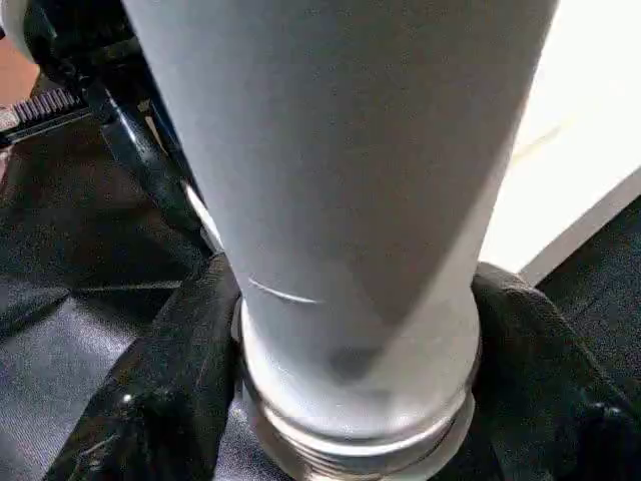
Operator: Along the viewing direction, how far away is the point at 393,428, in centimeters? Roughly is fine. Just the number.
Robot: 8
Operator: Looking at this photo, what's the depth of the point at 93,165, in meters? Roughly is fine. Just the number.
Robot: 0.24
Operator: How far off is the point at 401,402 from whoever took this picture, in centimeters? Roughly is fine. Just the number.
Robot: 8
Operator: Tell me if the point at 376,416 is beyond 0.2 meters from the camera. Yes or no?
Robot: no
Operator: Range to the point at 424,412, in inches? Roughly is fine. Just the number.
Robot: 3
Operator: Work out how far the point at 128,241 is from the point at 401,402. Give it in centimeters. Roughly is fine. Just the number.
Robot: 17
